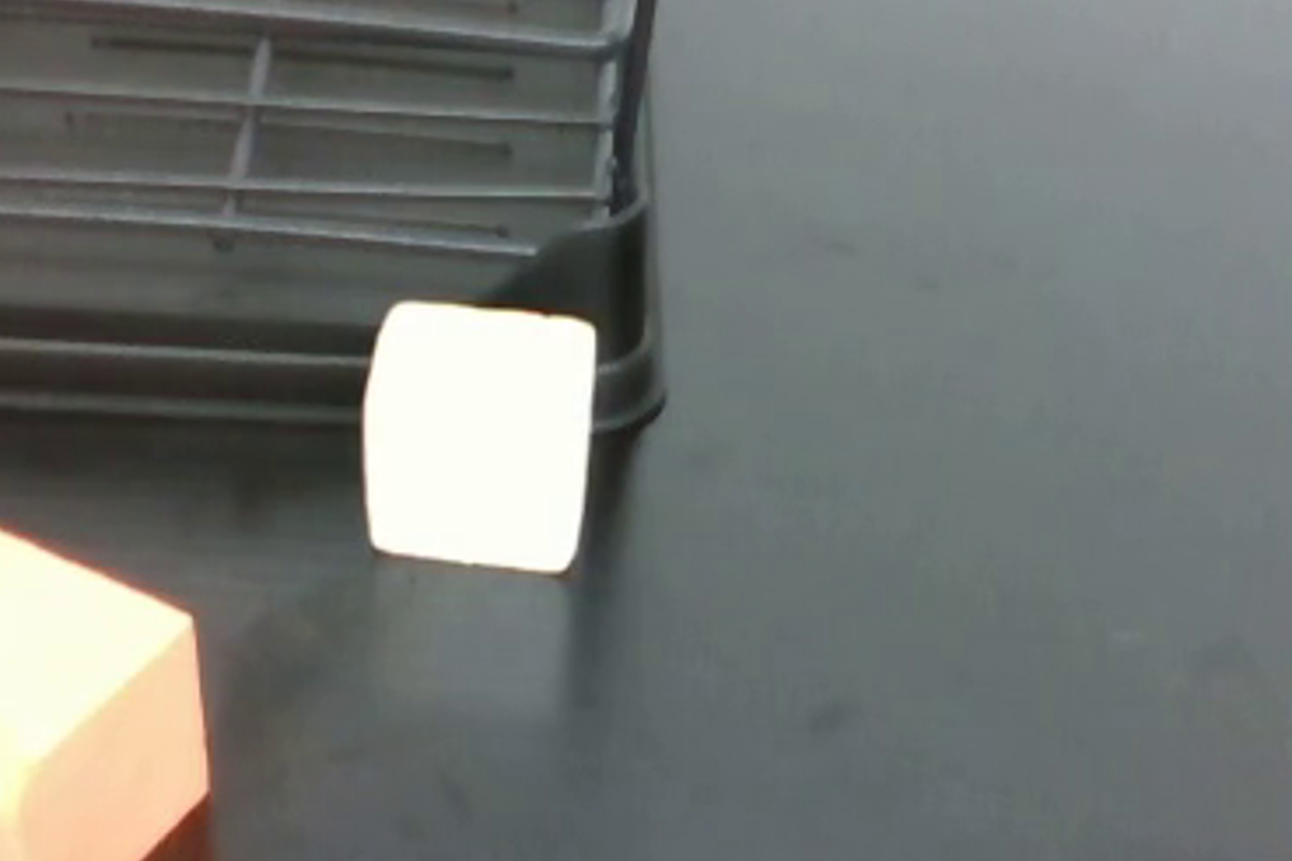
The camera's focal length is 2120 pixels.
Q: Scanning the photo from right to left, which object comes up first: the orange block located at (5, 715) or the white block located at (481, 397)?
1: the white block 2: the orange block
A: 1
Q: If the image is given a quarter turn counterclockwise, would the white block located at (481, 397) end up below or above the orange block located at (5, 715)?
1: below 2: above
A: 2
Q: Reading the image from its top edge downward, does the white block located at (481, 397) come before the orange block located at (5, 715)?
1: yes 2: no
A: 1
